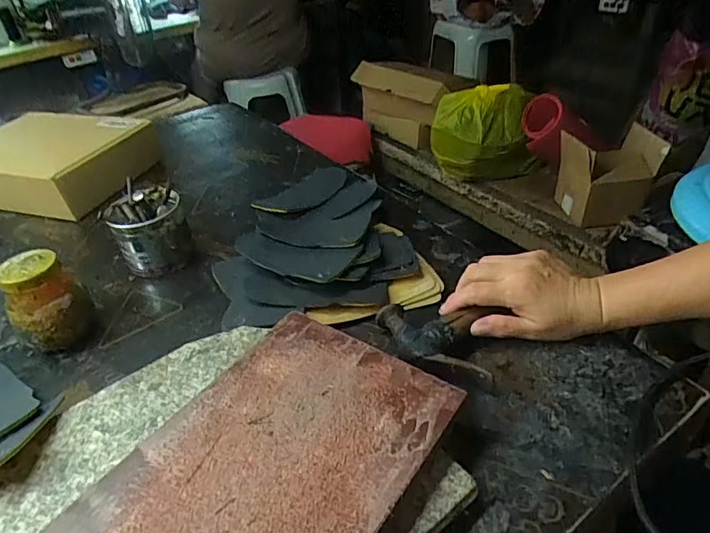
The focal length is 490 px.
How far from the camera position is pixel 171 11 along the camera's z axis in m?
2.10

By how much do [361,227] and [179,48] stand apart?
177.2cm

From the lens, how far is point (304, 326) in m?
0.44

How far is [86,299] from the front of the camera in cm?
52.0

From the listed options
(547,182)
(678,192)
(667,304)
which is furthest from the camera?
(547,182)

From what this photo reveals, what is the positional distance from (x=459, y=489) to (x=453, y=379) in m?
0.10

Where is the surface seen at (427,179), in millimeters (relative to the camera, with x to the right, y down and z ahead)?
(204, -245, 1380)

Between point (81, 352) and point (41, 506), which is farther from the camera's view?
point (81, 352)

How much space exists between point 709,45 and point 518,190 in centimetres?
96.4

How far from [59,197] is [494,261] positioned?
0.61 metres

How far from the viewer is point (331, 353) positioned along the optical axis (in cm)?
41.7

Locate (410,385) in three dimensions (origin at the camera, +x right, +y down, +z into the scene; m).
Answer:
(0.043, 0.092, 0.383)

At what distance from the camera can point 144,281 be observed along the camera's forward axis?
595 mm

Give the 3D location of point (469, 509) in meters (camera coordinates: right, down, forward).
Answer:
(0.079, 0.169, 0.341)

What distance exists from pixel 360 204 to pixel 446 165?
632mm

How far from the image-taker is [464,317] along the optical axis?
1.479 ft

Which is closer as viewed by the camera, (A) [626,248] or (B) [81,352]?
(B) [81,352]

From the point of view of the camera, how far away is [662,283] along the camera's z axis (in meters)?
0.40

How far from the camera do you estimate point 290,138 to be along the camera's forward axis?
0.88 meters

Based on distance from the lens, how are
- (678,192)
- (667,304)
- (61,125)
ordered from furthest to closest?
(61,125) > (678,192) > (667,304)

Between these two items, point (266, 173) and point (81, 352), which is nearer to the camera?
point (81, 352)

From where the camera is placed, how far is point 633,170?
3.129 ft

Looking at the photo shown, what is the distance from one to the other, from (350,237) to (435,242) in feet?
0.34
